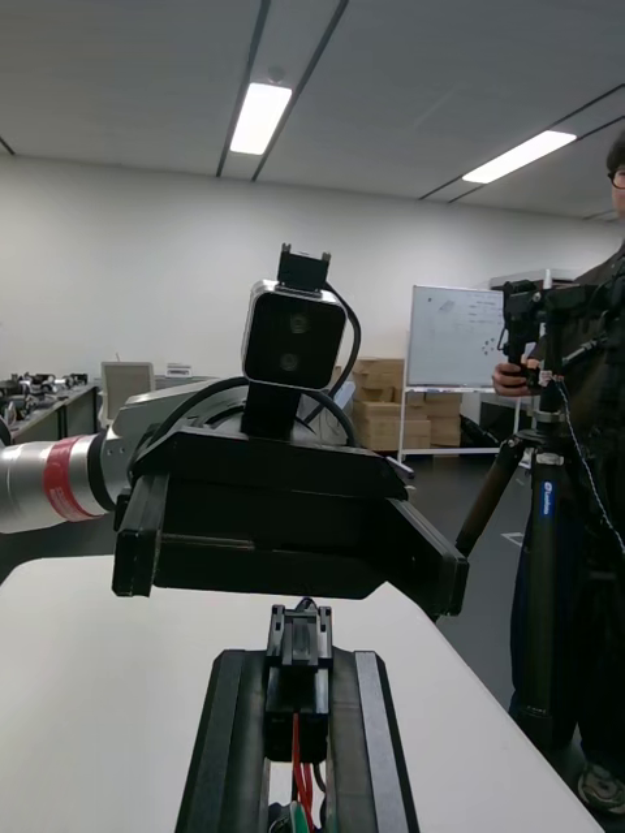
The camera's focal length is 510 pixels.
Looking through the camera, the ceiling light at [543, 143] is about 4035 millimeters away.
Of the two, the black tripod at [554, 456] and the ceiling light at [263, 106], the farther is the ceiling light.
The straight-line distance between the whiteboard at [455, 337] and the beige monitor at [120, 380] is 3002 millimeters.
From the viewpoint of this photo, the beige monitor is 4092 millimeters away.
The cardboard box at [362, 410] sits 5275 millimeters from the camera.
